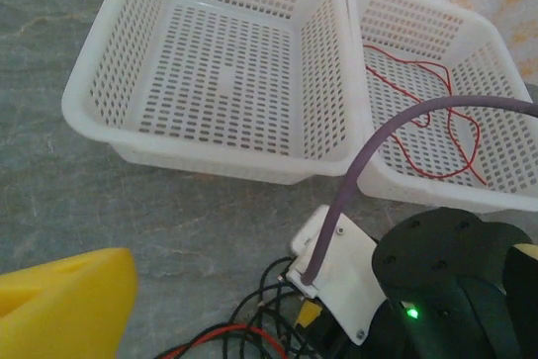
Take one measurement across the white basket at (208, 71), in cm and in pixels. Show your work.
Real span: about 25.9 cm
Opposite edges: (94, 24), (351, 92)
Span in the image = sqrt((351 - 94)^2 + (92 - 24)^2) = 266 px
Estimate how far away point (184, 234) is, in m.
0.378
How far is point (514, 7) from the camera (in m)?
0.632
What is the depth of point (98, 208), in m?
0.365
